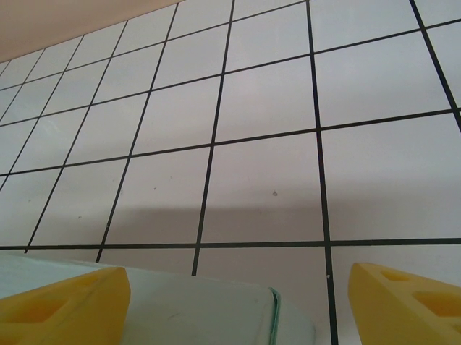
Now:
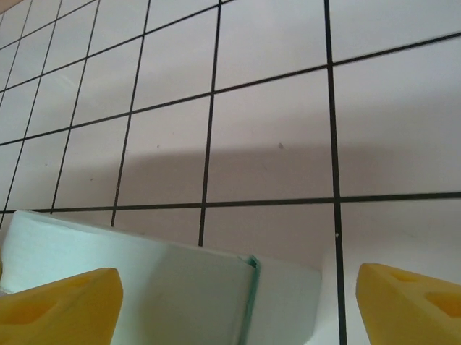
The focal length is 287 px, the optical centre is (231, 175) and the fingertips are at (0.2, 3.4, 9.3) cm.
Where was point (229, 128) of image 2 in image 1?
[227, 175]
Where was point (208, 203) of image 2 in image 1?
[203, 244]
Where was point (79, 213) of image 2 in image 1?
[60, 251]
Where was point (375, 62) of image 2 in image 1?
[357, 130]
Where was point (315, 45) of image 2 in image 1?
[305, 113]
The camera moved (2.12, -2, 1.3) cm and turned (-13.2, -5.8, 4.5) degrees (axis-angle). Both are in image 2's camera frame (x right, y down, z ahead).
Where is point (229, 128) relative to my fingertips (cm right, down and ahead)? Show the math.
Same point in image 1: (227, 175)
Lens distortion: small
Corrected for the turn = (227, 175) rotated by (13.2, 5.8, -4.5) degrees = (254, 107)
Parallax in x = 254 - 229 = 25 px
Pixels from centre = 254 - 231 = 23 px
Depth = (focal length × move right - pixels from centre × move ahead) / parallax = (287 × 2.12 - 23 × 1.3) / 25 = (608.44 - 29.9) / 25 = 578.54 / 25 = 23.1 cm
Right of the camera = (x - centre x) × depth / focal length = (229 - 231) × 23.1 / 287 = -0.2 cm
Down from the camera = (y - centre y) × depth / focal length = (128 - 175) × 23.1 / 287 = -3.8 cm
From the fingertips = (right, down, depth) - fingertips = (-0.2, -3.8, 23.1) - (0.2, 3.4, 9.3) = (-0.4, -7.2, 13.8) cm
Between the fingers? no
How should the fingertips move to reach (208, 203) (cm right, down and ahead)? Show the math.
Same point in image 1: (203, 244)
Lens distortion: small
Corrected for the turn = (203, 244) rotated by (13.2, 5.8, -4.5) degrees = (235, 177)
Parallax in x = 235 - 208 = 27 px
Pixels from centre = 235 - 231 = 4 px
Depth = (focal length × move right - pixels from centre × move ahead) / parallax = (287 × 2.12 - 4 × 1.3) / 27 = (608.44 - 5.2) / 27 = 603.24 / 27 = 22.3 cm
Right of the camera = (x - centre x) × depth / focal length = (208 - 231) × 22.3 / 287 = -1.8 cm
Down from the camera = (y - centre y) × depth / focal length = (203 - 175) × 22.3 / 287 = 2.2 cm
From the fingertips = (right, down, depth) - fingertips = (-1.8, 2.2, 22.3) - (0.2, 3.4, 9.3) = (-2.0, -1.2, 13.0) cm
Between the fingers? no
